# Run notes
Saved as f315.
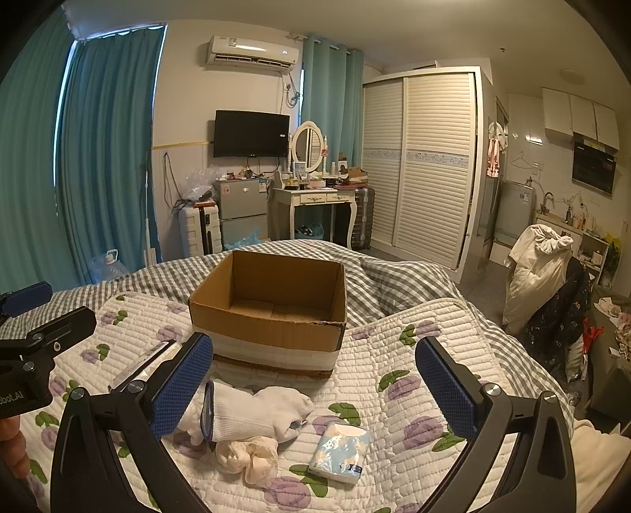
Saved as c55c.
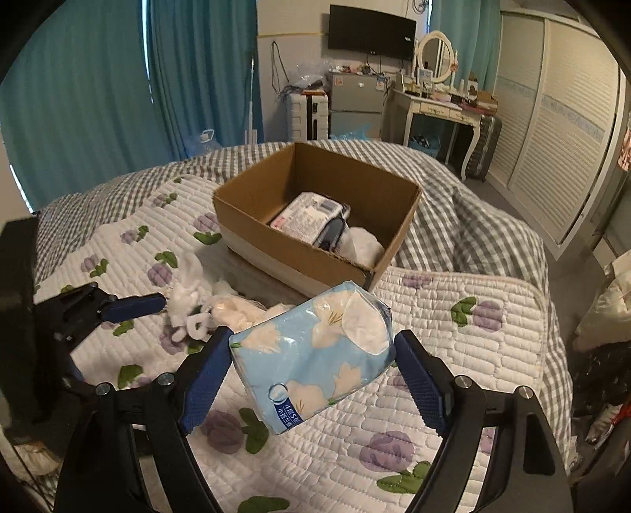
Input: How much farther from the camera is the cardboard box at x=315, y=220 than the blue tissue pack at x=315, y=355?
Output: 0.22 m
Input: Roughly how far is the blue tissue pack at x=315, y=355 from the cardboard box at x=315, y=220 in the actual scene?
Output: 0.24 m
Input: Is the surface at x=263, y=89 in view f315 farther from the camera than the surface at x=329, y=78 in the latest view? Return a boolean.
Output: true
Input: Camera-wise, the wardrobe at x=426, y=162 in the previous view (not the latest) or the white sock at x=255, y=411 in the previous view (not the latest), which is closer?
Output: the white sock
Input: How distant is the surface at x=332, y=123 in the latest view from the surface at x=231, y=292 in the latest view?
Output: 1.66 m
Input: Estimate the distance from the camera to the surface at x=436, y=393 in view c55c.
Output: 0.07 m
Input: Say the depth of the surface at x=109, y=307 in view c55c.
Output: 0.14 m
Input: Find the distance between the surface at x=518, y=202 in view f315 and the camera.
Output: 2.12 m
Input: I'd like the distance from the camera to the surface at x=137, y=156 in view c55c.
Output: 1.29 m
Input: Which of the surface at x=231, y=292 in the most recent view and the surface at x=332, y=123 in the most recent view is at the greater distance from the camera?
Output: the surface at x=332, y=123 in the most recent view
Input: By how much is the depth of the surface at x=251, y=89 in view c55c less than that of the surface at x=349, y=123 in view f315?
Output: 0.85 m
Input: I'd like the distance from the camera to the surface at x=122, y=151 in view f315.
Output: 1.37 m
